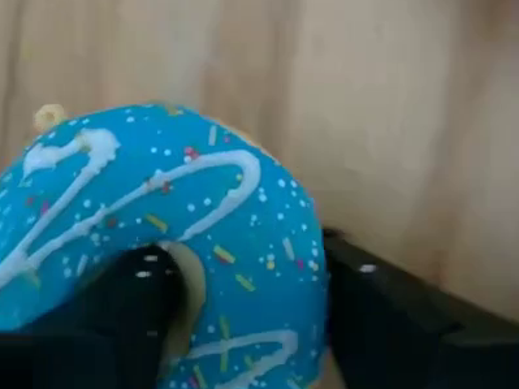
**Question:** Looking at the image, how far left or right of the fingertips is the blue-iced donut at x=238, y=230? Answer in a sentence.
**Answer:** I'd say 0.003 metres to the left.

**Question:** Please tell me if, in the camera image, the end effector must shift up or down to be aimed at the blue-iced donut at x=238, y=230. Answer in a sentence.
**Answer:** Camera frame says up.

